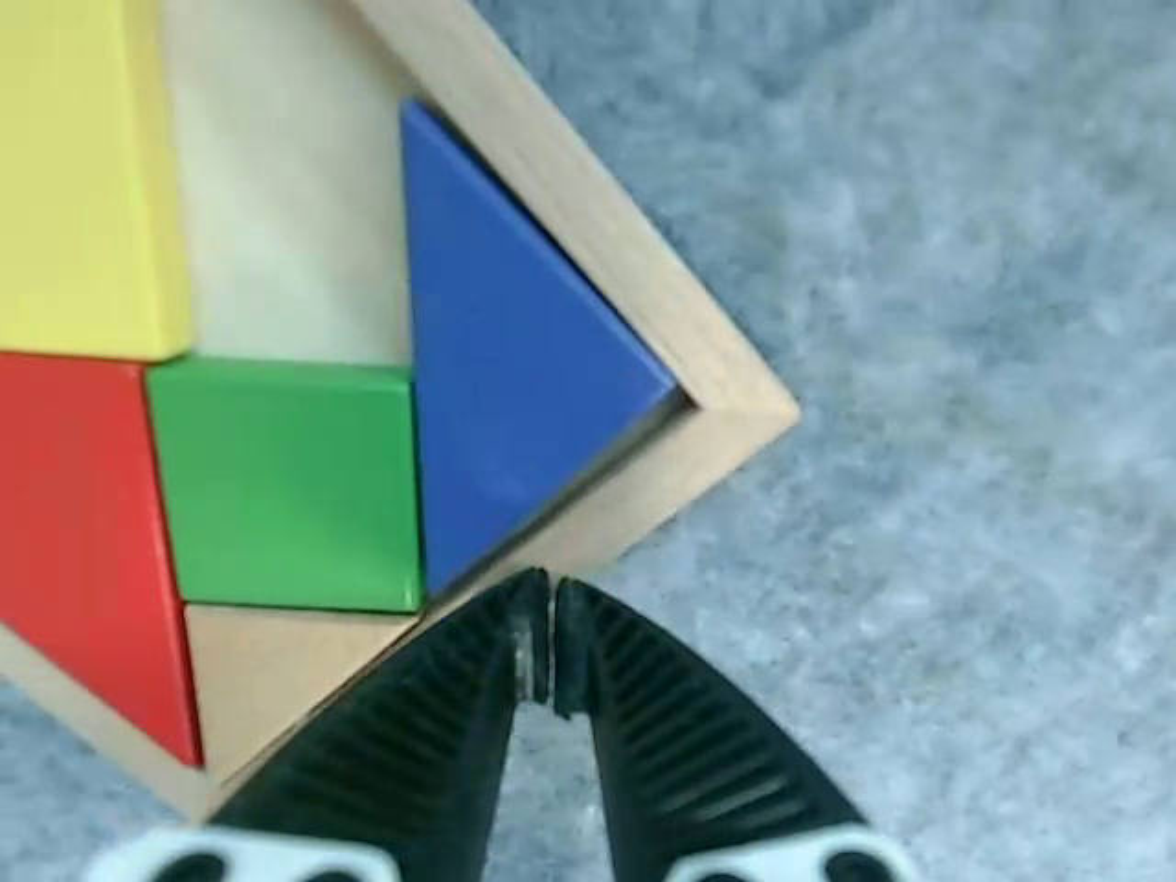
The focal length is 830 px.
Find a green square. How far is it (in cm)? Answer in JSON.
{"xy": [285, 482], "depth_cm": 11.4}
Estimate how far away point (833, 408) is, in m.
0.118
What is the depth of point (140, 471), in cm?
11.4
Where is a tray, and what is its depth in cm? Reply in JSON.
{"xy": [592, 228], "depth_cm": 10.3}
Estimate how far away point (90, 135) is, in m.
0.099
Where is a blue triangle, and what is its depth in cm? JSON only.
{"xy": [517, 368], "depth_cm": 10.8}
